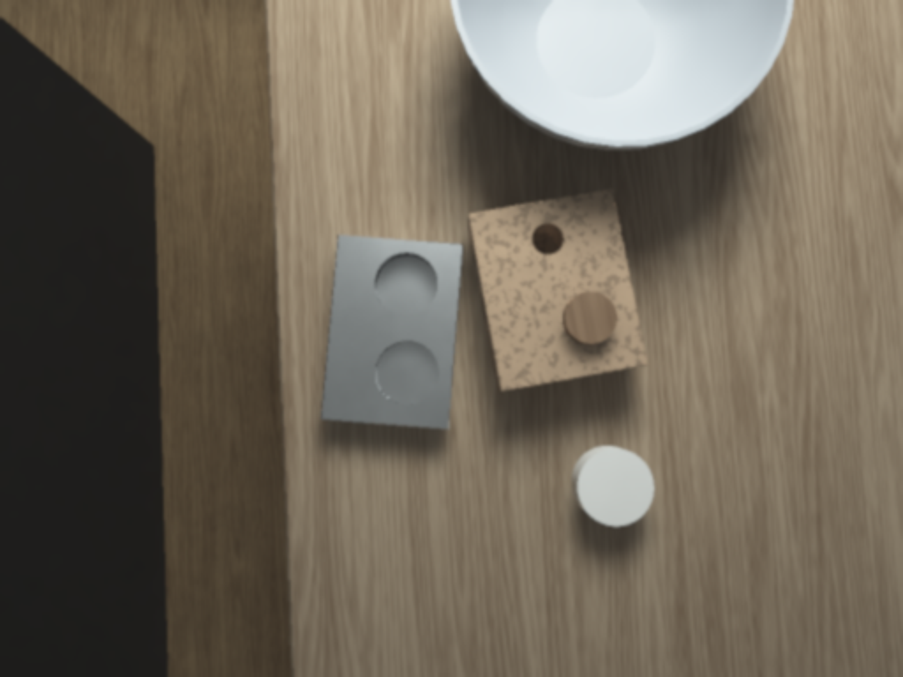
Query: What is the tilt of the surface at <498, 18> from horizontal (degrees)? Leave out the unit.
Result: 46
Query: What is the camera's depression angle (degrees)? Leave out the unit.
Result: 85
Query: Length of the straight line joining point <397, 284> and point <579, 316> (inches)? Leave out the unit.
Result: 4.3
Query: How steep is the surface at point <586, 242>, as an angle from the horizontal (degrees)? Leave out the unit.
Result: 0
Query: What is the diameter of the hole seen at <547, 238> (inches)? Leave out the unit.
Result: 0.7
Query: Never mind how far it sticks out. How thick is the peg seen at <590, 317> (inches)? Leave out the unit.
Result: 1.1
